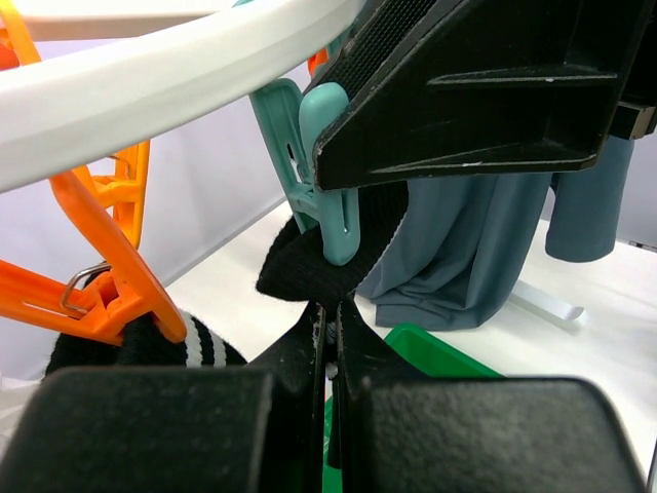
### I want to know how far the teal clip near <331, 205> is from the camera. Report lengths in cm. Roughly is fine. Write numbers in words.
eleven centimetres

### So how far away from us is the black sock near <298, 272> in this picture in cm? Roughly is fine. Write numbers in words.
thirteen centimetres

### What depth does the camera see the orange clip near <113, 293> at in cm? Roughly is fine. Write numbers in words.
ten centimetres

### Who's farther from the camera here, the spot at <153, 234> or the spot at <310, 160>?
the spot at <153, 234>

